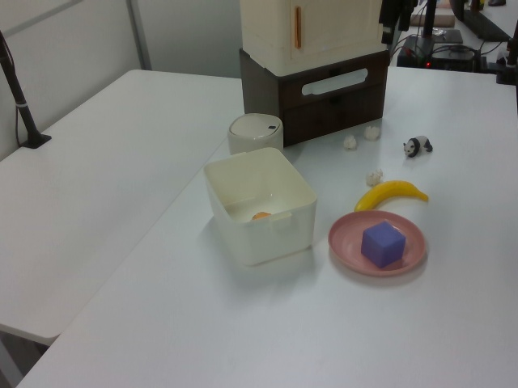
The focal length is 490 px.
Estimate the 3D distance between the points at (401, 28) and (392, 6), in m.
0.138
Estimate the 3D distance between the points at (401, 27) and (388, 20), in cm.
12.5
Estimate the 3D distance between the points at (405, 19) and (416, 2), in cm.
4.0
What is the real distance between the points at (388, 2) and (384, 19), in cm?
3.2
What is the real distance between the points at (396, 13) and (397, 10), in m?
0.005
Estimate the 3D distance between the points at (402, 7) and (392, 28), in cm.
4.1
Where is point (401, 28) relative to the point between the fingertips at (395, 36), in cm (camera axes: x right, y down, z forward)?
2.2, -2.6, 2.8
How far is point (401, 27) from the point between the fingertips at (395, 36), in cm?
4.4
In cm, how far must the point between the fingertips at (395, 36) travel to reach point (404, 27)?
4.4
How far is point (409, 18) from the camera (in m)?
1.038
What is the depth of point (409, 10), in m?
1.026
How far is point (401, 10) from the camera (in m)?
0.959
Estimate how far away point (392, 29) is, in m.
0.975
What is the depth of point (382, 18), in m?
0.955
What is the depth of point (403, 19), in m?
1.046
